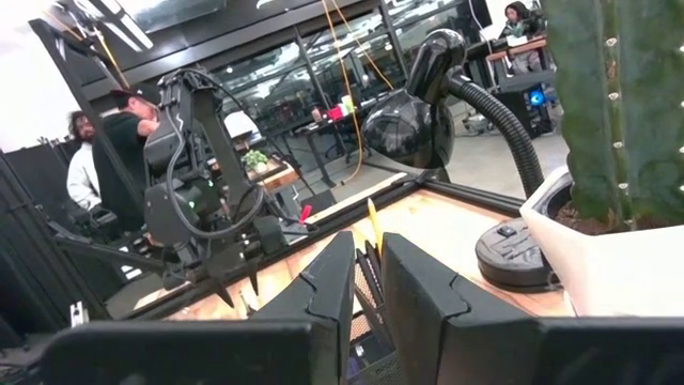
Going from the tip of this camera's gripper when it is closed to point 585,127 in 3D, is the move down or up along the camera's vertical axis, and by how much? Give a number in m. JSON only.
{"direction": "up", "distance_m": 0.062}

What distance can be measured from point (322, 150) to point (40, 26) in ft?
9.545

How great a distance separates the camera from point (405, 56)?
4.306 metres

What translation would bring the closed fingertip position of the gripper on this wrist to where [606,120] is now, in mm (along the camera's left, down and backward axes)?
(-159, -63, -111)

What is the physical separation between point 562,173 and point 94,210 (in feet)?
5.980

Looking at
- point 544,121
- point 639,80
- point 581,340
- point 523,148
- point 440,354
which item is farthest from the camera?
point 544,121

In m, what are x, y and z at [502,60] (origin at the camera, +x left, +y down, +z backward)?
(-1.719, -1.379, -3.666)

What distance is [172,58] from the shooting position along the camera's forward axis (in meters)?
3.991

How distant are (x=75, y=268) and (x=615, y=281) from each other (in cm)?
80.3

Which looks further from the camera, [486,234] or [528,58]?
[528,58]

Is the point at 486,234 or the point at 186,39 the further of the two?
the point at 186,39

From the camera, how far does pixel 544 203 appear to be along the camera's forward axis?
291 millimetres

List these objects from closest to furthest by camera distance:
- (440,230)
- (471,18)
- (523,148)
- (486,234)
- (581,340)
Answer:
(581,340) → (523,148) → (486,234) → (440,230) → (471,18)

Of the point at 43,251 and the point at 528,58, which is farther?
the point at 528,58

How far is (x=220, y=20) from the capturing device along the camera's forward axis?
3.996m

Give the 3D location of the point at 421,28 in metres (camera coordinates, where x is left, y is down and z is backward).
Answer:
(-0.993, -1.990, -4.254)

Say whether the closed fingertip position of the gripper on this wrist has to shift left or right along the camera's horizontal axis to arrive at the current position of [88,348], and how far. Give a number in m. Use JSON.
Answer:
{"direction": "left", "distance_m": 0.035}

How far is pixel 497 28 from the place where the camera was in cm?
372.7

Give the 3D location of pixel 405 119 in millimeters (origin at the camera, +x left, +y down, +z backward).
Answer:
(-83, -92, -449)

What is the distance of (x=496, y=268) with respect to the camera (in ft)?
1.335

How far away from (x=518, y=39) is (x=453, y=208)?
366.4 cm

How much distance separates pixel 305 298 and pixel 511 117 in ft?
1.185

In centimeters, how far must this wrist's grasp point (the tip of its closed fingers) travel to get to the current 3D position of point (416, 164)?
35.8

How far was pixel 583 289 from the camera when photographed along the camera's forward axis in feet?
0.812

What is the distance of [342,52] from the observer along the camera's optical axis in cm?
429.0

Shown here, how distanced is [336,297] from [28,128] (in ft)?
12.690

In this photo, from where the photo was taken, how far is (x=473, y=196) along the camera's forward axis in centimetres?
64.3
